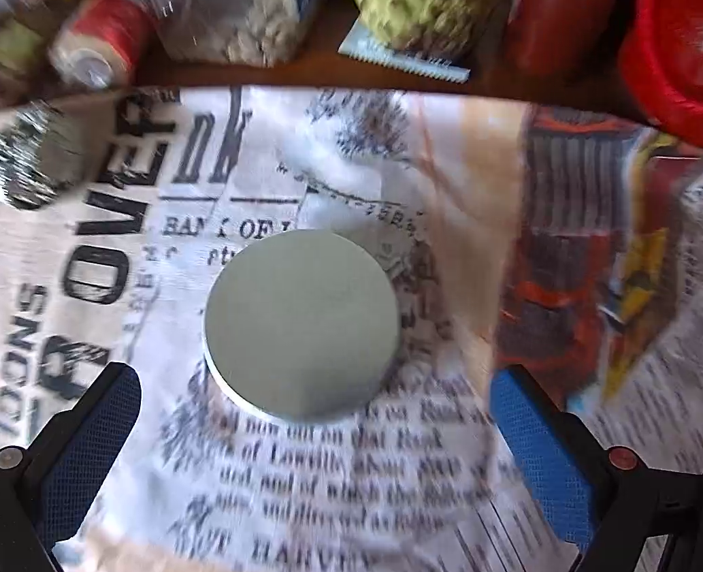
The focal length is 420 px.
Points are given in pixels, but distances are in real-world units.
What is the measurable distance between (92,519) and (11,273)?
12.9cm

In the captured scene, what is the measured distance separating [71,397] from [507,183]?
0.691 ft

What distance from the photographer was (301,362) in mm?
133

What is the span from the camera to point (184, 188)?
0.572ft

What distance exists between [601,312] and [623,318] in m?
0.01

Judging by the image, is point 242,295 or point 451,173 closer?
point 242,295

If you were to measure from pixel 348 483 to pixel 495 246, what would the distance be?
107 millimetres

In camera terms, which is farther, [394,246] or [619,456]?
[394,246]

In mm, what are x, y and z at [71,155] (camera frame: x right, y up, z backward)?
(-135, 62, -163)

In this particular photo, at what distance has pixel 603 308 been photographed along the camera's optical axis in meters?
0.15

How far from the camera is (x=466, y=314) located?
0.510 feet

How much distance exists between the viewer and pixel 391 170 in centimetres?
17.4

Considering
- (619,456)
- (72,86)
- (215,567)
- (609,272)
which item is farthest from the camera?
(72,86)

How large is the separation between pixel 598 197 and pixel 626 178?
25 millimetres

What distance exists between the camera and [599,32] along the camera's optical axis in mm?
177

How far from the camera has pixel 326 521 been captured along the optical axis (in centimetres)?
13.3

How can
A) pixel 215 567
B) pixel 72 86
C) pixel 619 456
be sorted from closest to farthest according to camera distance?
pixel 619 456
pixel 215 567
pixel 72 86

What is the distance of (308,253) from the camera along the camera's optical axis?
14.3 centimetres

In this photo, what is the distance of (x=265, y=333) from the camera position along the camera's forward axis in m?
0.13

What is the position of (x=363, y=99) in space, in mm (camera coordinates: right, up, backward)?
(7, 88, -186)

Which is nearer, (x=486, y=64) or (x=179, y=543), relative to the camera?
(x=179, y=543)

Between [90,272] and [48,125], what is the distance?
0.246 ft

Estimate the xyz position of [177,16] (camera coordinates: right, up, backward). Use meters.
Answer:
(-0.096, 0.152, -0.187)
